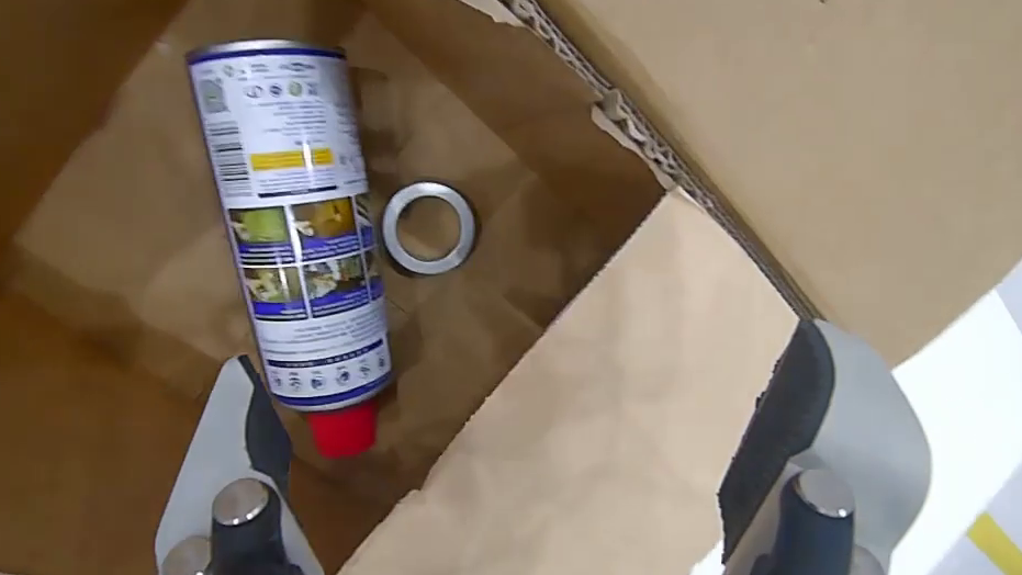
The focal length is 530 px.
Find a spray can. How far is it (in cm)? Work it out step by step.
Position in the image: (296, 229)
Edge pixels: (262, 40), (342, 455)
Span in the image = √((342 − 262)² + (455 − 40)²) = 423 px
Actual span ≈ 20.0 cm
Depth = focal length × actual span / span in the image = 530 × 20.0 / 423 = 25.1 cm
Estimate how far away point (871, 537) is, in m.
0.075
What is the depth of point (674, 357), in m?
0.194
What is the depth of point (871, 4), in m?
0.148
